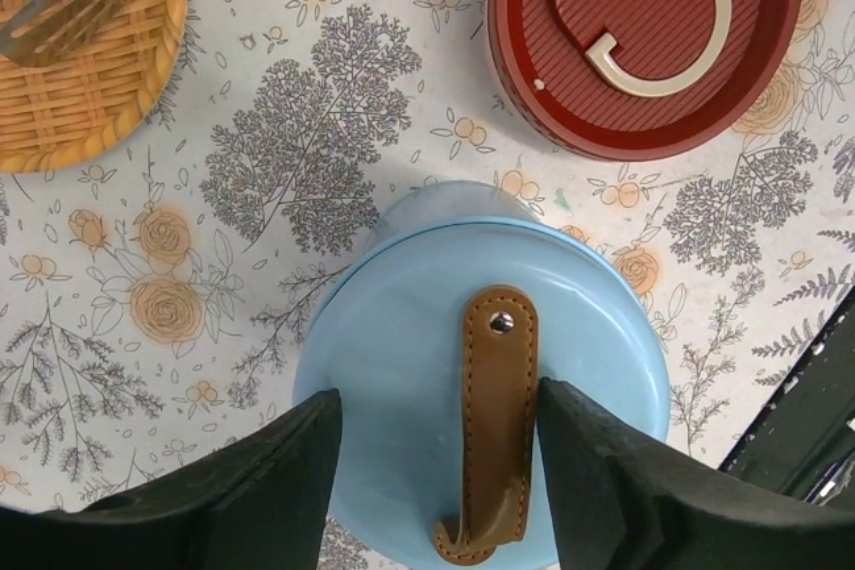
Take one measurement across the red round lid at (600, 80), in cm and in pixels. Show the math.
Actual span ≈ 10.3 cm
Edge pixels: (501, 80), (768, 80)
Apparent span = 768 − 501 = 267 px
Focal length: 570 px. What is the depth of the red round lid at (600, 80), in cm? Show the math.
Distance = focal length × actual span ÷ apparent span = 570 × 10.3 ÷ 267 = 22.0 cm
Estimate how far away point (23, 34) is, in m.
0.212
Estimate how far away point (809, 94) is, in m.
0.278
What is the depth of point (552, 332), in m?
0.143
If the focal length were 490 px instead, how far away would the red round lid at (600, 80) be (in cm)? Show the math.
Distance = focal length × actual span ÷ apparent span = 490 × 10.3 ÷ 267 = 18.9 cm
